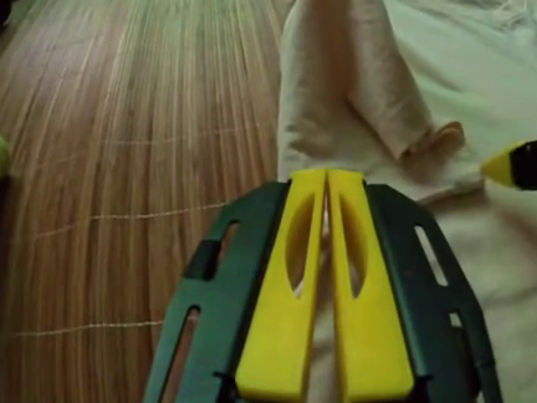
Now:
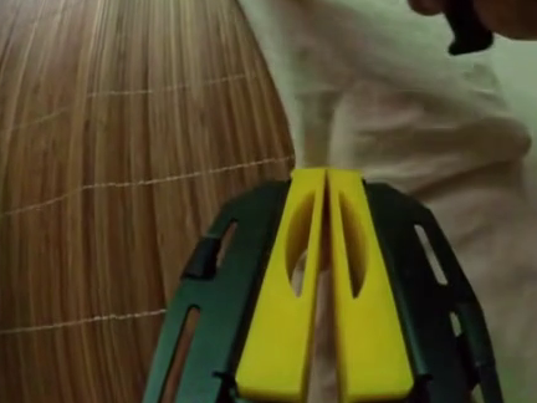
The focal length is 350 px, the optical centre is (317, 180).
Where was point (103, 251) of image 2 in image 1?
[103, 272]
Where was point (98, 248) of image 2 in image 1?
[99, 268]
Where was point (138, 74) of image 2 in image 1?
[144, 127]
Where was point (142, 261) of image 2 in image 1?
[134, 281]
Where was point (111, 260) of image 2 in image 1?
[108, 279]
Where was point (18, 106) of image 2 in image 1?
[41, 149]
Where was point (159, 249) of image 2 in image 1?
[150, 272]
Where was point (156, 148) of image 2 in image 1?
[154, 189]
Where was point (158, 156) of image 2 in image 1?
[156, 195]
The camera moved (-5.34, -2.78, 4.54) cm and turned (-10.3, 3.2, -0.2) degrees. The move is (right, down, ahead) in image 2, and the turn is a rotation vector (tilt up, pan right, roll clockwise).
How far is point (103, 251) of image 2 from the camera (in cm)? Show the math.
Same point in image 1: (103, 272)
Lens distortion: too large to triangulate
Depth by eye ≈ 28.8 cm
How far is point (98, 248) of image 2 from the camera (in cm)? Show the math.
Same point in image 1: (99, 268)
Lens distortion: too large to triangulate
Depth by eye ≈ 28.8 cm
